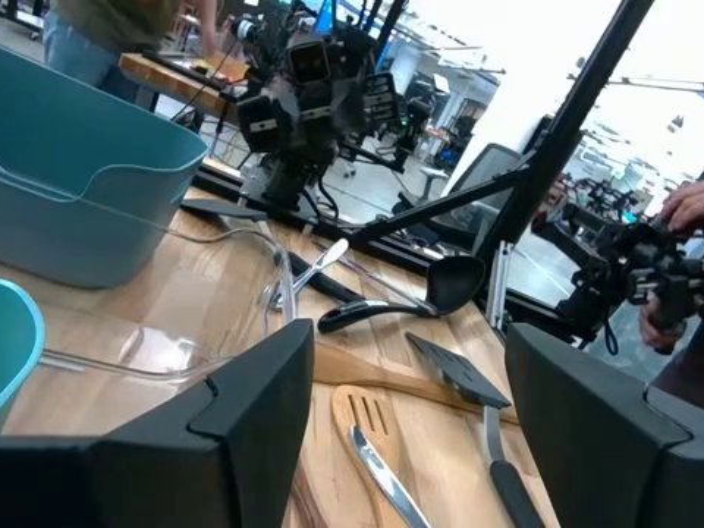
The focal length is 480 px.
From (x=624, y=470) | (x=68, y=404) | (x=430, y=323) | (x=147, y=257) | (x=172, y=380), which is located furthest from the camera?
(x=430, y=323)

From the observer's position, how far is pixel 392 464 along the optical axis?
341mm

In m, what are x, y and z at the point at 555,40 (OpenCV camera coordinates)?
(1.713, -1.885, 3.925)

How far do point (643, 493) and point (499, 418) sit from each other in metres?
0.446

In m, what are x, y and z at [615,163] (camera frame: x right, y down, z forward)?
(2.364, -0.902, 4.157)

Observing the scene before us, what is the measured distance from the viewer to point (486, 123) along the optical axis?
14.008 ft

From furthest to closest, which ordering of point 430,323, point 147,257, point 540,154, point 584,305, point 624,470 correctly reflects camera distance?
point 584,305
point 540,154
point 430,323
point 147,257
point 624,470

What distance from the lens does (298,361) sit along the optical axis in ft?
0.295

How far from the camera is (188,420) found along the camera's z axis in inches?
2.50

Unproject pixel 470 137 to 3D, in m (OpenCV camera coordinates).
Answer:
(1.088, -1.167, 4.335)

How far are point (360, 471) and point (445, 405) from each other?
0.514 ft

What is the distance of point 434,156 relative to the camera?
4.193 metres

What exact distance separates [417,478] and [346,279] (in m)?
0.371

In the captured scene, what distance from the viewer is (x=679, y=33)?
3884 mm

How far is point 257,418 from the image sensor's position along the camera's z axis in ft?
0.226

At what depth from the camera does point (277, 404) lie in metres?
0.078

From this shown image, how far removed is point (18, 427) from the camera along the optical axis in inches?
9.73

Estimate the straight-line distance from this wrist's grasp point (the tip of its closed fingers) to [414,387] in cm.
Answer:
35.9

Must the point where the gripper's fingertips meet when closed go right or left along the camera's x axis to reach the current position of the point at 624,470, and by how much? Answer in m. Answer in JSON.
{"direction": "right", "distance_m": 0.024}

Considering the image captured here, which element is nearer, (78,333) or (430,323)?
(78,333)

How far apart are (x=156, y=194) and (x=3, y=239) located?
0.371 feet

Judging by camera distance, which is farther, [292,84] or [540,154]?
[540,154]

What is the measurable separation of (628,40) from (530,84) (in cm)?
380.8

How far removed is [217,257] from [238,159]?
1.025ft

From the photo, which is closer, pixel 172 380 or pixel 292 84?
pixel 172 380

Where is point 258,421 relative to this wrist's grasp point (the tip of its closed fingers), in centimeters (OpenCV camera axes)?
(-2.8, 0.3, -3.9)

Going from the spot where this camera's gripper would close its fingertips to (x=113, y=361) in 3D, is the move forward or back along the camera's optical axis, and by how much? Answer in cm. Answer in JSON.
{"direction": "forward", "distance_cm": 20.7}
